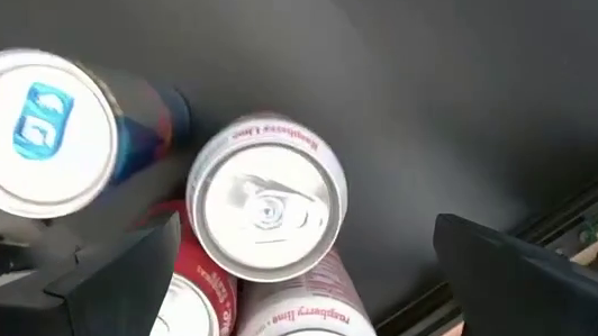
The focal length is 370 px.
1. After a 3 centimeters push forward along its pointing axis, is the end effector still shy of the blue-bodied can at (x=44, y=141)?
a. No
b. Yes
a
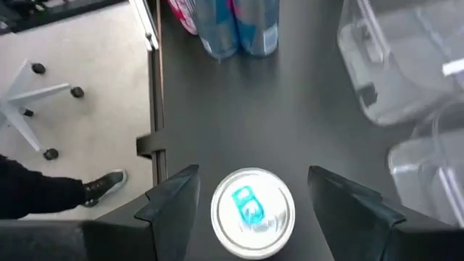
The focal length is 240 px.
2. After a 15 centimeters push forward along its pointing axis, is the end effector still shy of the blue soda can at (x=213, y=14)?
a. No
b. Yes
b
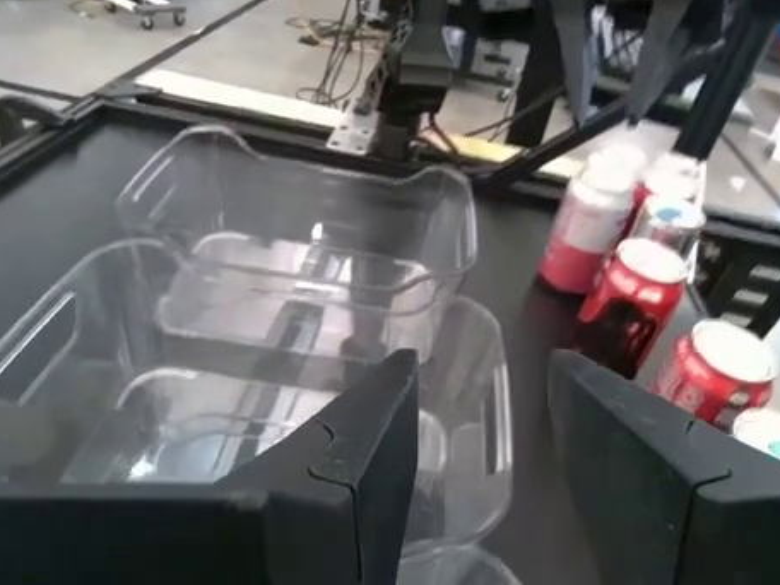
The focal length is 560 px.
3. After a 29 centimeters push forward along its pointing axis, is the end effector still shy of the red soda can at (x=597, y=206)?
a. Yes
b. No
a
